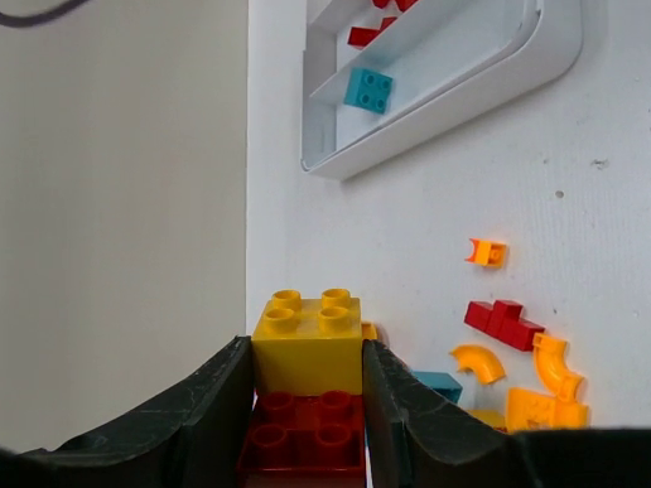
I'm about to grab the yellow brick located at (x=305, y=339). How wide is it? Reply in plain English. It measures about 30 millimeters.
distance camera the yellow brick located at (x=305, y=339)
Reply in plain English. The camera is 137 millimeters from the yellow brick located at (x=305, y=339).
